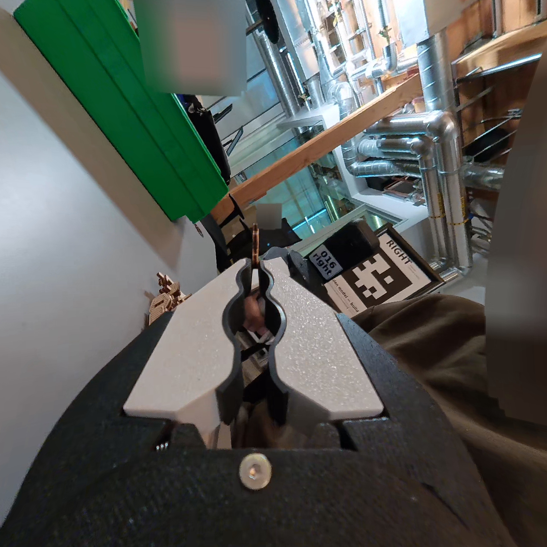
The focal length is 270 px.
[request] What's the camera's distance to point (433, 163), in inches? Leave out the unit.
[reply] 103.0
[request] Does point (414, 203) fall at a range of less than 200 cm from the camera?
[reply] Nope
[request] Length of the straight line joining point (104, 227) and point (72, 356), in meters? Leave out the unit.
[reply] 0.133
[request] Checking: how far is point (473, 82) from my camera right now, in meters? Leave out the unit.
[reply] 2.684
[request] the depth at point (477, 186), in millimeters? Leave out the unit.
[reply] 2551
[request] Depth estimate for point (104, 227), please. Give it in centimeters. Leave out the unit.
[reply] 22.4
